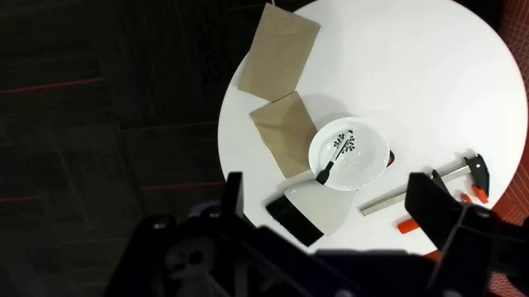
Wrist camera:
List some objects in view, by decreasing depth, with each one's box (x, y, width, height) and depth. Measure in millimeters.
brown paper bag: [250, 92, 67, 86]; 607 mm
white bowl: [309, 117, 81, 74]; 603 mm
brown paper bag: [238, 4, 82, 98]; 549 mm

